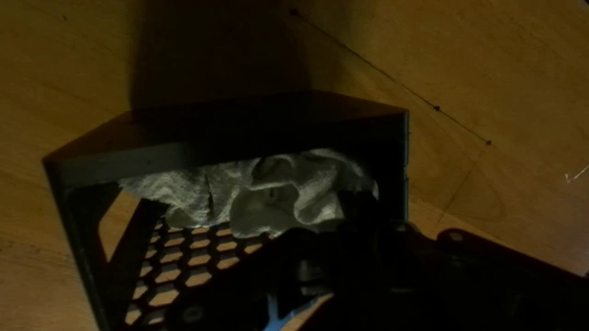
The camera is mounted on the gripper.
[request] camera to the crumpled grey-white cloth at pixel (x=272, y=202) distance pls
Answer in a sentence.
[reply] From the lens, the crumpled grey-white cloth at pixel (x=272, y=202) is about 194 millimetres away.
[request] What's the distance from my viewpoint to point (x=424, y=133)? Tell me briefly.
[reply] The distance from the camera to point (x=424, y=133) is 294 millimetres.
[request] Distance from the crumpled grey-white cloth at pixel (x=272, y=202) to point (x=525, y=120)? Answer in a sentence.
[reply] The segment joining point (x=525, y=120) and the crumpled grey-white cloth at pixel (x=272, y=202) has a length of 267 millimetres.
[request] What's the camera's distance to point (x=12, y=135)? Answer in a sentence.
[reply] As far as I can tell, point (x=12, y=135) is 221 millimetres from the camera.
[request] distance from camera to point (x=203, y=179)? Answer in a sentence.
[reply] Relative to the camera, point (x=203, y=179) sits at a depth of 183 millimetres.
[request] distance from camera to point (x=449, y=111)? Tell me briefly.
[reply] Measured from the camera, point (x=449, y=111) is 294 millimetres away.
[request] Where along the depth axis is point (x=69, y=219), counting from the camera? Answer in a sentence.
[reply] In this image, the depth of point (x=69, y=219) is roughly 113 millimetres.
